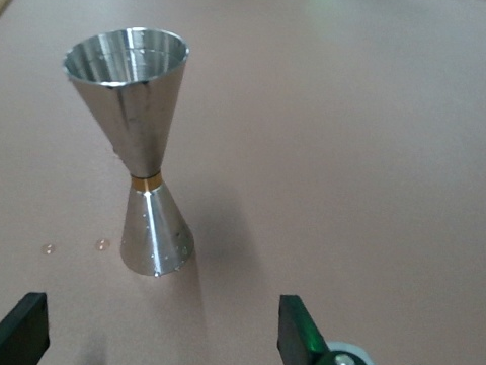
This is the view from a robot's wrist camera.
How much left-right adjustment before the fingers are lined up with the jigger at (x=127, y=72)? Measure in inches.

Left: 0.6 inches

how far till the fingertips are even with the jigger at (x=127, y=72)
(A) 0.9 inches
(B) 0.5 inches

B

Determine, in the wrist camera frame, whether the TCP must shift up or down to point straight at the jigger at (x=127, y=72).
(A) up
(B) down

A

